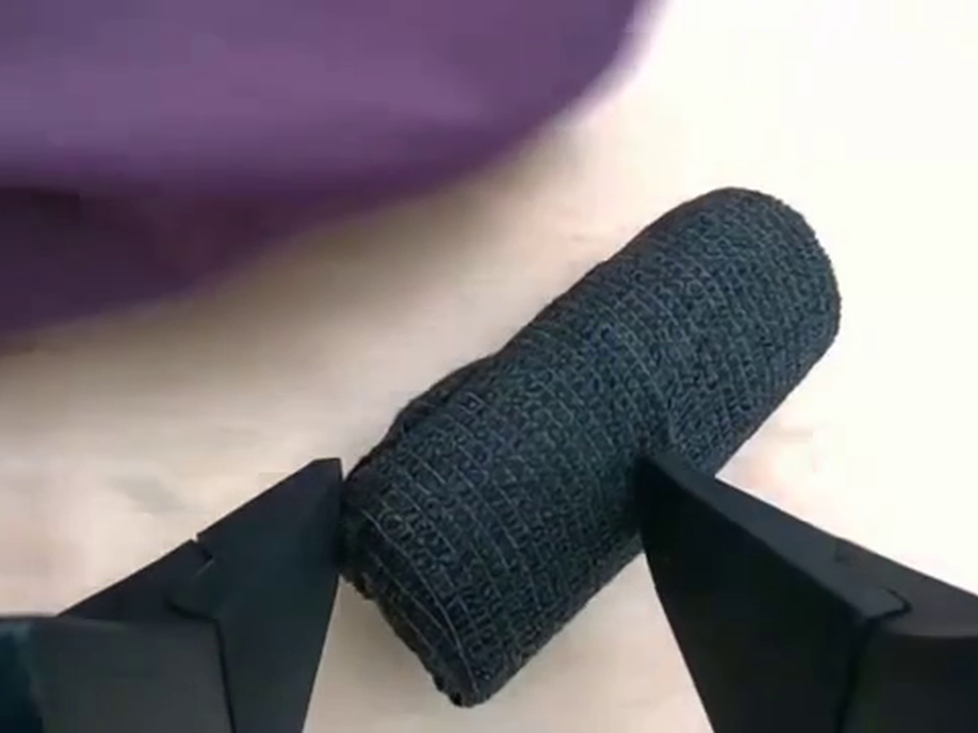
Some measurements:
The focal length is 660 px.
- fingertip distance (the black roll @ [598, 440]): 1.9 cm
